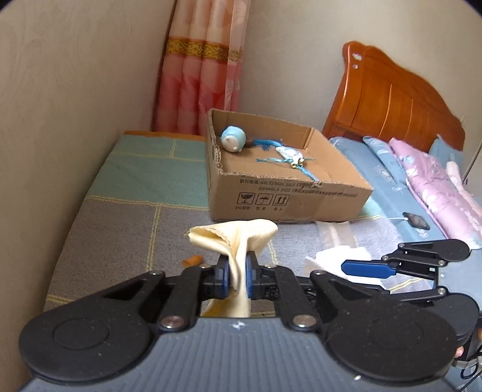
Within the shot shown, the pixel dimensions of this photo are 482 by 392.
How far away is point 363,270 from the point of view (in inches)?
7.57

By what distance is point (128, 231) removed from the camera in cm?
24.5

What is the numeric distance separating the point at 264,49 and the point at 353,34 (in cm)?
58.8

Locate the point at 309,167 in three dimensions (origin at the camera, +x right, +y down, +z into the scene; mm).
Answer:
(147, -73, 448)

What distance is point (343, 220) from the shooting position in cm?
34.4

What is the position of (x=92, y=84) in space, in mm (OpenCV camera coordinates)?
(-210, -170, 240)

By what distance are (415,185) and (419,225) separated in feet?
0.96

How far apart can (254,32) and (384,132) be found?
97.4 cm

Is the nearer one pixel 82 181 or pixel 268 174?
pixel 82 181

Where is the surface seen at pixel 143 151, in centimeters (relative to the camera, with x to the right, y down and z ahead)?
(-17.4, -9.5, 38.3)

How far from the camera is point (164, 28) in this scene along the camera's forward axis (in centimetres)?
55.0

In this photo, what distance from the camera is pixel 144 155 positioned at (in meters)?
0.37

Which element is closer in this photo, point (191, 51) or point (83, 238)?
point (83, 238)

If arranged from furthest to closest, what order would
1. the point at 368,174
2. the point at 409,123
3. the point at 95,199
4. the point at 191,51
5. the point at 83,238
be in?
the point at 409,123 → the point at 368,174 → the point at 191,51 → the point at 95,199 → the point at 83,238

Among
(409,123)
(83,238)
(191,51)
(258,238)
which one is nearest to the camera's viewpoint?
(258,238)

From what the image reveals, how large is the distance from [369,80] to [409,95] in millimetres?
406

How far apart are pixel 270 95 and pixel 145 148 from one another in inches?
38.88

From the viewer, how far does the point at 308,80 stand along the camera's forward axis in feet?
3.68

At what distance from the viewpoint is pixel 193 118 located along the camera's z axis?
2.588 ft

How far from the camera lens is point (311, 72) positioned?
3.565 feet

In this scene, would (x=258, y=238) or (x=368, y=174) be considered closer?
(x=258, y=238)

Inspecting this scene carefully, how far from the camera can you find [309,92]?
1.17m

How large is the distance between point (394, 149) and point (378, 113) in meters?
0.29
